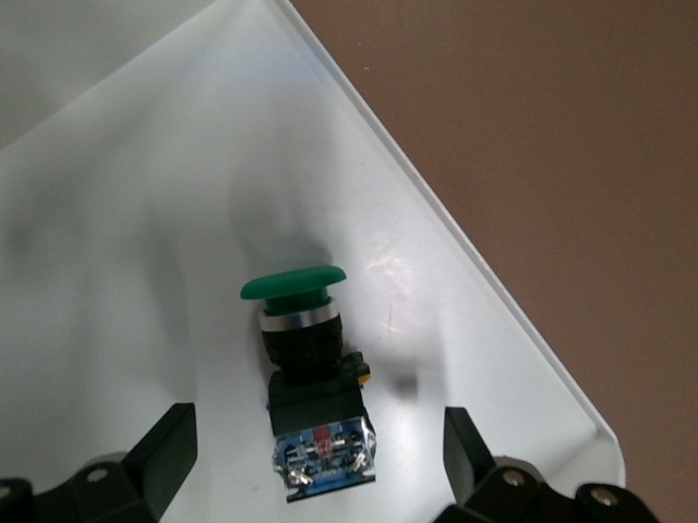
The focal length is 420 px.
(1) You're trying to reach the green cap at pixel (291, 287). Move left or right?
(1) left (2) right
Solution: 1
